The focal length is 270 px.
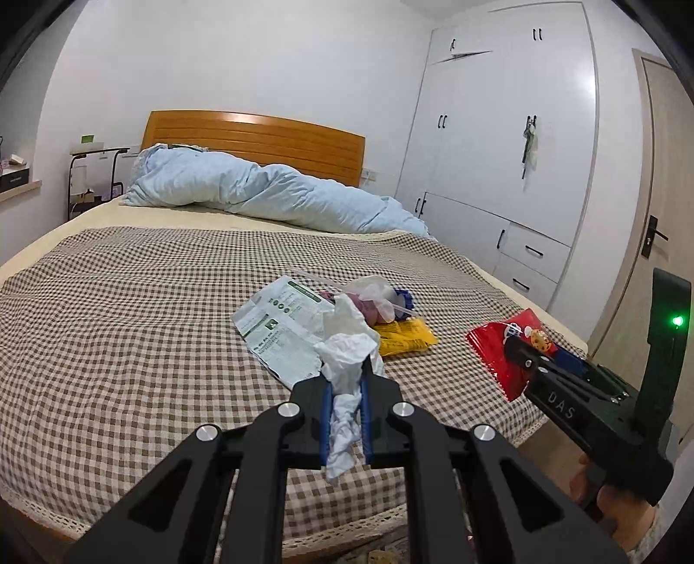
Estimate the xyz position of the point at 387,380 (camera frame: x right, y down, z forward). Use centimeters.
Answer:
(1.7, 3.4, 9.8)

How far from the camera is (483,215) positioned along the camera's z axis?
149.9cm

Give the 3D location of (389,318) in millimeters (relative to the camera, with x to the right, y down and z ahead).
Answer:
(63, 36, 370)

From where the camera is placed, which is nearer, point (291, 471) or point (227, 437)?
point (227, 437)

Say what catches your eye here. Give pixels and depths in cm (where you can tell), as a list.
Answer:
- rolled light-blue duvet (260, 191): 96.8 cm
- wooden headboard (256, 135): 165.1 cm
- small side table (104, 151)
- crumpled white tissue (345, 382): 10.3 cm
- door (664, 195)
- white-green printed wrapper (278, 334): 32.2 cm

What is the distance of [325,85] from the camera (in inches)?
66.49

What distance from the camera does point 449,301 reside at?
25.01 inches

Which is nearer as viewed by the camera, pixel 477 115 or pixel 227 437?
pixel 227 437

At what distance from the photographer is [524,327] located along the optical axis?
0.186 m

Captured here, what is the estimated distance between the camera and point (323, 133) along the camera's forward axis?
6.038ft

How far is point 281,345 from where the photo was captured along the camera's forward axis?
1.024ft

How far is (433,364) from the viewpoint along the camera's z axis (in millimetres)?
378

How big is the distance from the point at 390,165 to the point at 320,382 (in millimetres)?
2494

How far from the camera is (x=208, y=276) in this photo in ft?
1.567

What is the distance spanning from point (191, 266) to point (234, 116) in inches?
66.27

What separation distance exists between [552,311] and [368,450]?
4.876 feet

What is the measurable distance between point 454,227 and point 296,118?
1473 mm

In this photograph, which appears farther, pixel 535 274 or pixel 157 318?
pixel 535 274
